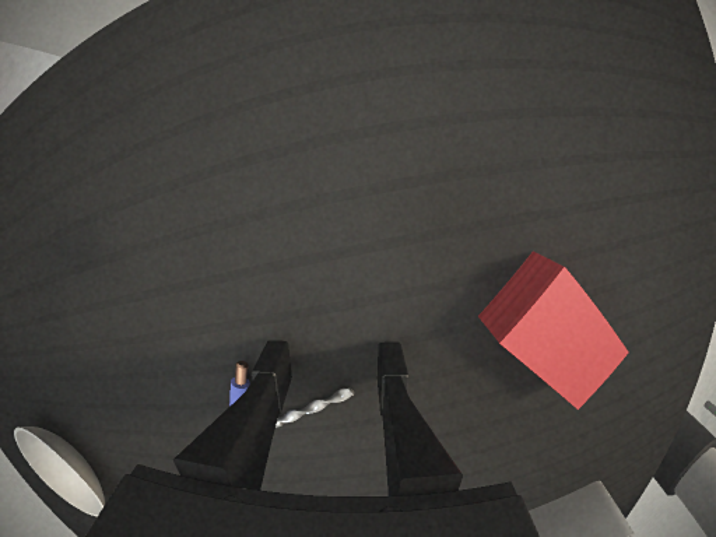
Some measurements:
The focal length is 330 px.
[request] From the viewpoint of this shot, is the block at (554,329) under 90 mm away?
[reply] No
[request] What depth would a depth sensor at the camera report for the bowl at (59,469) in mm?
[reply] 168
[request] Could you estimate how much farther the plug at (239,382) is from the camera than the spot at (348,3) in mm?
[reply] 36
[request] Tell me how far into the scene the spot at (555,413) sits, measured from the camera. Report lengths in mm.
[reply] 150
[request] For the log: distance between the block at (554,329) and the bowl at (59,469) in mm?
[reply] 391
